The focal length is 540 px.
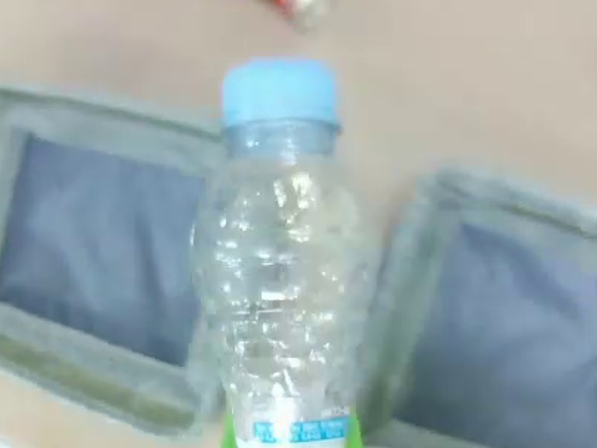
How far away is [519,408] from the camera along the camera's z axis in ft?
1.270

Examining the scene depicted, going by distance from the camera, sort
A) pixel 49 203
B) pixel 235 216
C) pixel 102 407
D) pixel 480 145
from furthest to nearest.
pixel 49 203
pixel 480 145
pixel 102 407
pixel 235 216

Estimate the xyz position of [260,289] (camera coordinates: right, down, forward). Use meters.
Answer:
(-0.008, 0.014, 0.114)

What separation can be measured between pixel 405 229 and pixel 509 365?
150 millimetres

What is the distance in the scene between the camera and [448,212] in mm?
395

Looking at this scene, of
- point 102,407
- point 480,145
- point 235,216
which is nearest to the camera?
point 235,216

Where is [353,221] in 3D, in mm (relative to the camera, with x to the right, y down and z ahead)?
(12, -1, 118)

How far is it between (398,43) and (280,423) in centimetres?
37.0

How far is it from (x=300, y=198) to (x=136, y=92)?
370mm

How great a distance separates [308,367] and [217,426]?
342 millimetres

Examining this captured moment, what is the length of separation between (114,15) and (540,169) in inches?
15.09

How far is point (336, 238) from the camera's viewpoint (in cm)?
11.6

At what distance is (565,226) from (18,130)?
464mm

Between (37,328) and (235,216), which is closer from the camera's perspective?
(235,216)

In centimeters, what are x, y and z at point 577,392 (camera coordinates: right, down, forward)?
(22.6, 12.7, 38.2)

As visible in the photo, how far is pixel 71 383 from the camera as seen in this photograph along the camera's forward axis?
394 mm

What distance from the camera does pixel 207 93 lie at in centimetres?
43.4

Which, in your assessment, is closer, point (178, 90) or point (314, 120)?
point (314, 120)

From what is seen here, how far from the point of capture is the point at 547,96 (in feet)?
1.315

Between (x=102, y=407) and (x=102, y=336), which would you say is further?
(x=102, y=336)

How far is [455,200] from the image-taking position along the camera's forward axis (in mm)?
389

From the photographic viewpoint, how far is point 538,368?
38.7 cm

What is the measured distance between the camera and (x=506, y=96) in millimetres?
405
